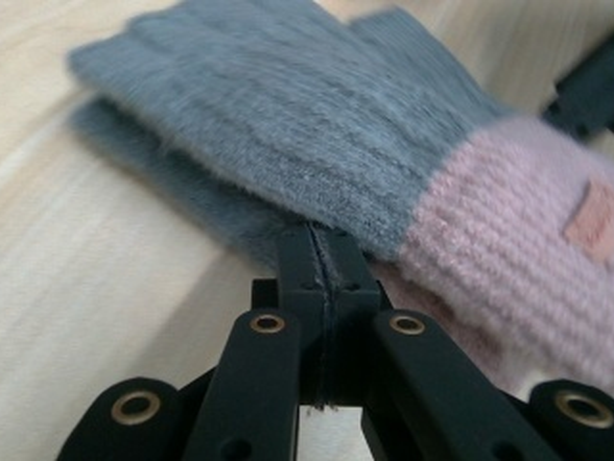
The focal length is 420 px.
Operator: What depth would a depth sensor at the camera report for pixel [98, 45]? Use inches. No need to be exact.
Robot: 5 in
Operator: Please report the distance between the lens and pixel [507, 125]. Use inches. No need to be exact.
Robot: 4 in
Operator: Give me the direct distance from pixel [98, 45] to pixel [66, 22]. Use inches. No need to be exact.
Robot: 1 in
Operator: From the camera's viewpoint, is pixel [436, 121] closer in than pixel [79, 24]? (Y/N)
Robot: Y
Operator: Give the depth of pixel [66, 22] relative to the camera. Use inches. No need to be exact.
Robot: 6 in
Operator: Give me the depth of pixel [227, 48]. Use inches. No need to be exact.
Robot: 5 in
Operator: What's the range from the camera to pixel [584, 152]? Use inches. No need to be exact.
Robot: 5 in
